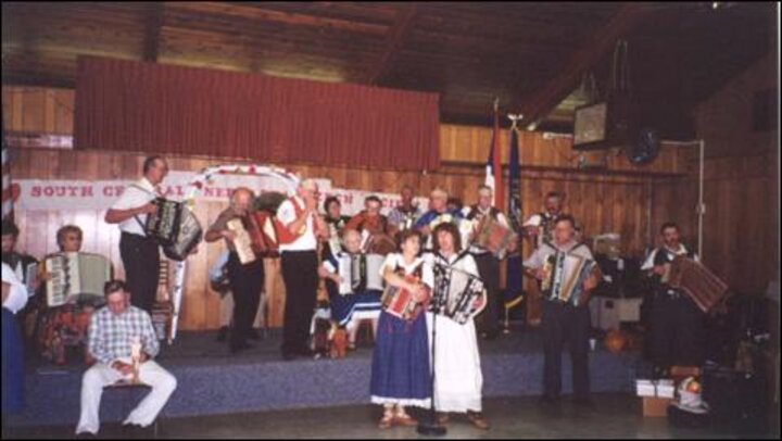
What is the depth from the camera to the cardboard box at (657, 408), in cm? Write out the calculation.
Opposite edges: (641, 400), (672, 402)
Actual span parallel to the image plane ≈ 29.5 cm
Apparent span = √((672 − 641)² + (402 − 400)²) = 31 px
Focal length ≈ 720 px
Depth = focal length × actual span / apparent span = 720 × 29.5 / 31 = 685.2 cm
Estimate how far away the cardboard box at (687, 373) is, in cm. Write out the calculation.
Opposite edges: (670, 373), (701, 373)
Actual span parallel to the image plane ≈ 29.7 cm
Apparent span = 701 − 670 = 31 px
Depth = focal length × actual span / apparent span = 720 × 29.7 / 31 = 689.8 cm
